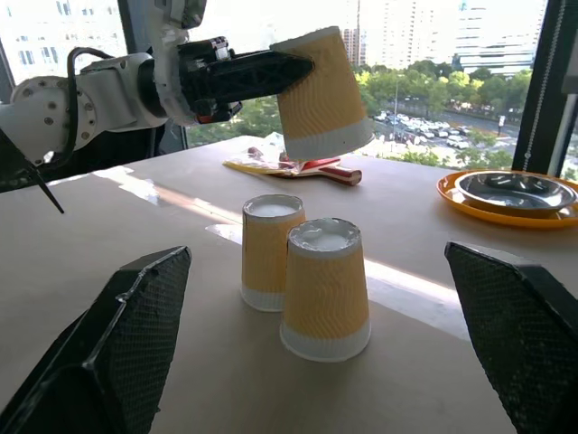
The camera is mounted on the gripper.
Is it the point at (60, 346) or the point at (253, 78) that's farther from the camera? -> the point at (253, 78)
Given 6 in, is the point at (163, 278) nearer the camera than that? Write 1 for yes and 0 for no. -> 1
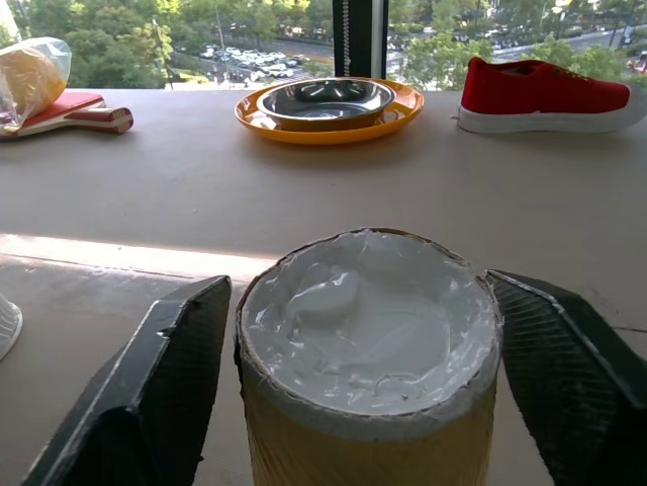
Is it the point at (199, 241) or the point at (572, 411) that's farther from the camera? -> the point at (199, 241)
Given 12 in, is the point at (585, 128) nearer the camera than that? Write 1 for yes and 0 for no. -> 0
